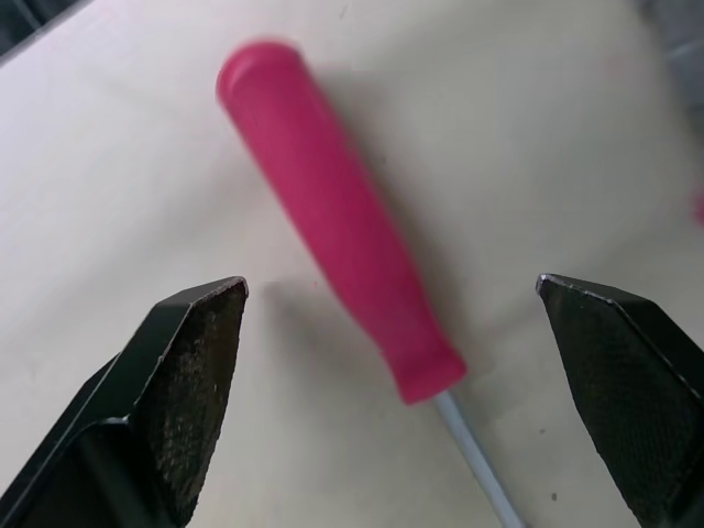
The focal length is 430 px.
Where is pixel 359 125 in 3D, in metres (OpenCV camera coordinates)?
(0.002, -0.033, 0.105)

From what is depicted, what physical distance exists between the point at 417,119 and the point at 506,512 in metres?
0.113

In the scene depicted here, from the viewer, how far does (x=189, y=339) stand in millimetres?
69

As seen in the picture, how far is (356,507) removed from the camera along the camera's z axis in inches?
4.83

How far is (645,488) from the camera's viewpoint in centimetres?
6.6

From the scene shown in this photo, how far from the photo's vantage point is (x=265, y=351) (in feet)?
0.376

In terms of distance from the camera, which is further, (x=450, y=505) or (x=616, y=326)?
(x=450, y=505)

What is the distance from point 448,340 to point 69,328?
4.01 inches

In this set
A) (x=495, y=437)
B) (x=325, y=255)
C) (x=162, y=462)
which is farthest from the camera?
(x=495, y=437)

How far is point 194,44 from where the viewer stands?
0.102 meters

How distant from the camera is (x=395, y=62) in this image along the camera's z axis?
103mm

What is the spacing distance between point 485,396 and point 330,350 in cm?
4.5

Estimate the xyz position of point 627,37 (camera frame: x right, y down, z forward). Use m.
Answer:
(0.064, -0.051, 0.097)

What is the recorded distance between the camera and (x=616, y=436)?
0.239 ft

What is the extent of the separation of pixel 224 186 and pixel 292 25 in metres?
0.041

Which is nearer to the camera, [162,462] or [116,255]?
[162,462]

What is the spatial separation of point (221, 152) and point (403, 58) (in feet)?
0.162

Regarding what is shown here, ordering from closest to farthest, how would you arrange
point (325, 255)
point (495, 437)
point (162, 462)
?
point (162, 462) → point (325, 255) → point (495, 437)

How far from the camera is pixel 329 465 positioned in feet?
0.392

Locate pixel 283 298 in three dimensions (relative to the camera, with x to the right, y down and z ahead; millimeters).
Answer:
(-17, 9, 112)

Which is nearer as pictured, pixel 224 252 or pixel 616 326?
pixel 616 326

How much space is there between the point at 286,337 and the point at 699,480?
0.282 feet

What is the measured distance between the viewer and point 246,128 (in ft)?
0.296
